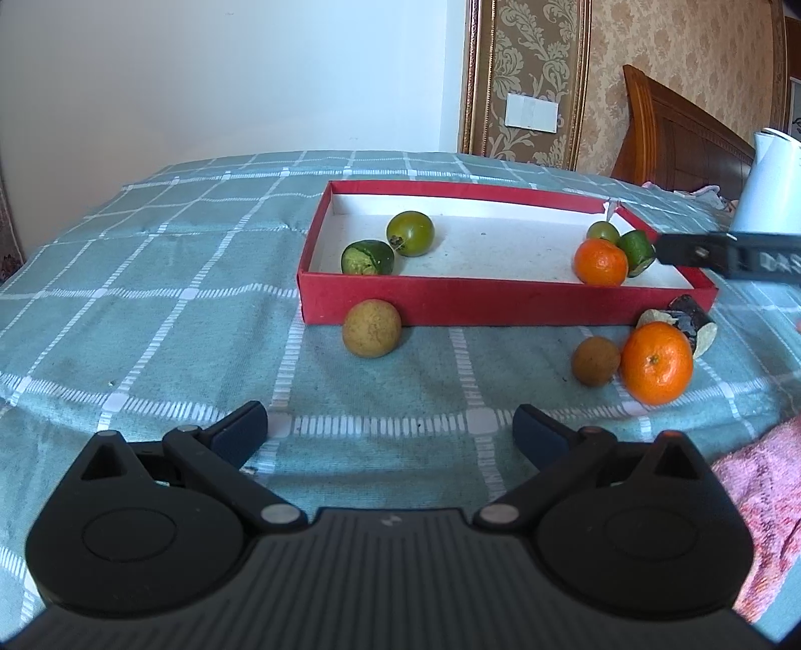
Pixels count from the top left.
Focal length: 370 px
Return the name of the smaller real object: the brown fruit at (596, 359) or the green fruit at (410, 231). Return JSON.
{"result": "brown fruit"}
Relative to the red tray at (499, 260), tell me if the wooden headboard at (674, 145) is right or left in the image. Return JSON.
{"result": "right"}
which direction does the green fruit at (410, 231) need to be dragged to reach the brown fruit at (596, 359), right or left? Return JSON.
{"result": "right"}
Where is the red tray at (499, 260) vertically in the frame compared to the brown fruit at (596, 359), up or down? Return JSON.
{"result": "up"}
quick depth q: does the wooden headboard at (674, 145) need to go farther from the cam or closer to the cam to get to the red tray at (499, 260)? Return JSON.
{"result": "closer"}
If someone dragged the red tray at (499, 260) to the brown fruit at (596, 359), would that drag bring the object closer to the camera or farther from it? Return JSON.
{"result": "closer"}
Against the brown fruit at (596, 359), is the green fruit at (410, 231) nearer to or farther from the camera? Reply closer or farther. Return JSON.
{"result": "farther"}
